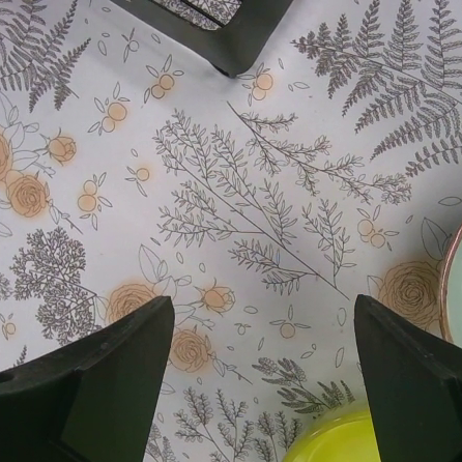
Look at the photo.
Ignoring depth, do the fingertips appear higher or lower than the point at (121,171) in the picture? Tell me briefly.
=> The fingertips are lower in the picture.
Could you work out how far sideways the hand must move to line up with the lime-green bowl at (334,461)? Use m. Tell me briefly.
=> Estimate: 0.038 m to the right.
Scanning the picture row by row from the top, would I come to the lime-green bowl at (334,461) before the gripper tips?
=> No.
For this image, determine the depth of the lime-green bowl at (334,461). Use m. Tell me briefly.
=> 0.217 m from the camera.
